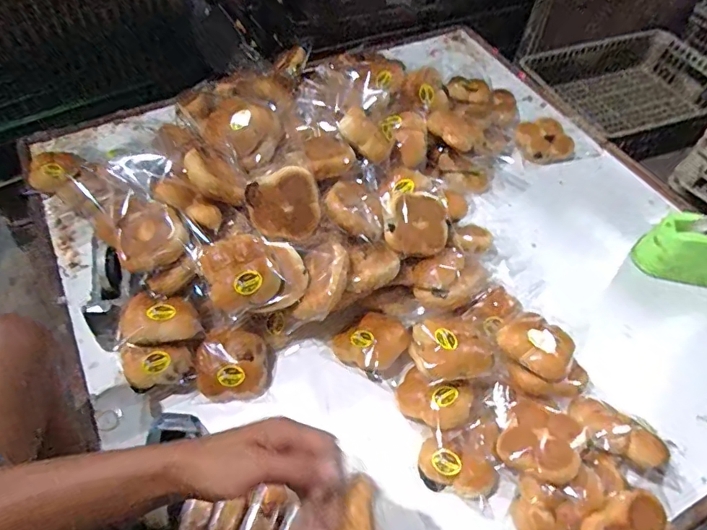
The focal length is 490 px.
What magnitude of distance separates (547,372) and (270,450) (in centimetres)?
47.7

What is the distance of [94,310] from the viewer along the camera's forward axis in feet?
2.387

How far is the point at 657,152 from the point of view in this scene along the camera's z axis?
143.4cm

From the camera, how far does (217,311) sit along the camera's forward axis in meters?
0.719

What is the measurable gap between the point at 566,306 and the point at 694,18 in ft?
4.075

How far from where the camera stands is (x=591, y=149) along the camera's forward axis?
112.9 centimetres

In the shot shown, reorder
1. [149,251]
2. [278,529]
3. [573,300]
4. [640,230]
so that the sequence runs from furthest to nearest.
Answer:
1. [640,230]
2. [573,300]
3. [149,251]
4. [278,529]

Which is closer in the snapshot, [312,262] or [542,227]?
[312,262]

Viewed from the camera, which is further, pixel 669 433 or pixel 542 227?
pixel 542 227

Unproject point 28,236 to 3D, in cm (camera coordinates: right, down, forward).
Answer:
(-81.4, -7.1, 118.6)

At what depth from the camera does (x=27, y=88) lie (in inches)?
40.67

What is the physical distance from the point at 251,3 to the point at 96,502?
158.9 cm

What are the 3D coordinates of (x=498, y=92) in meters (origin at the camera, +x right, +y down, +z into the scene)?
(0.337, -0.402, 1.167)

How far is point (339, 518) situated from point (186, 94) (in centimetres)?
100.4

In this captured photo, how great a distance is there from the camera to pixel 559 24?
148.2cm

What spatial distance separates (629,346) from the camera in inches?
33.39

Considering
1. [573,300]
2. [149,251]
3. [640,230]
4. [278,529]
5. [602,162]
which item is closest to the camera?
[278,529]

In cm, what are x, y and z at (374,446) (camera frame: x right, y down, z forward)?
(3.0, 27.0, 73.4)

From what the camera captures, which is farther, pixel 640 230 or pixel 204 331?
pixel 640 230

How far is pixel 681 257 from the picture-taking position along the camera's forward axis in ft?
2.894

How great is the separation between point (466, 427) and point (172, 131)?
0.815 meters

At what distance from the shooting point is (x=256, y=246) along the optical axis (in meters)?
0.703

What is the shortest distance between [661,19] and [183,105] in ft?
4.776
